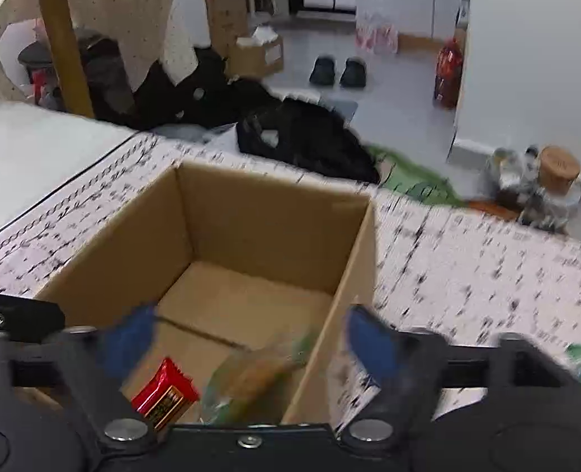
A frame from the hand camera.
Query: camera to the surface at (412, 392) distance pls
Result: 7.1 cm.
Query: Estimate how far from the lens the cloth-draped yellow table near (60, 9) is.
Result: 78.7 cm.
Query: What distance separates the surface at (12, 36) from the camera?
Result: 127.4 cm.
